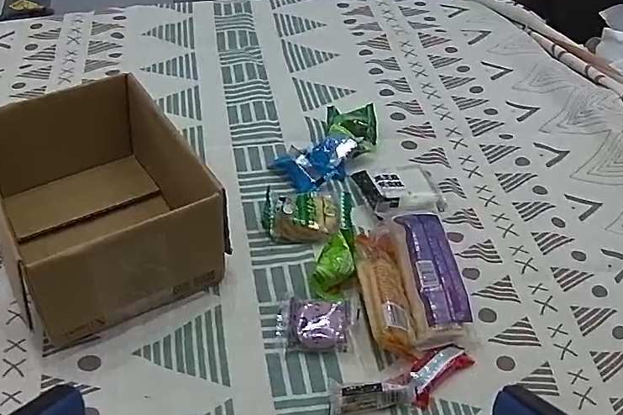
### If air were blown at the purple pack at (433, 270) from the photo's middle outward, which way would the purple pack at (433, 270) be pushed, right or left?
Right.

### Which way, left or right, is the correct direction to pan the camera to centre the red wrapper?
Right.

### Starting at the middle of the photo, does the path to the red wrapper head away from or towards the right border?
Towards.

### Suppose the purple pack at (433, 270) is centered in the frame; which way should the camera turn to center the round purple snack instead, left or right?
Left.

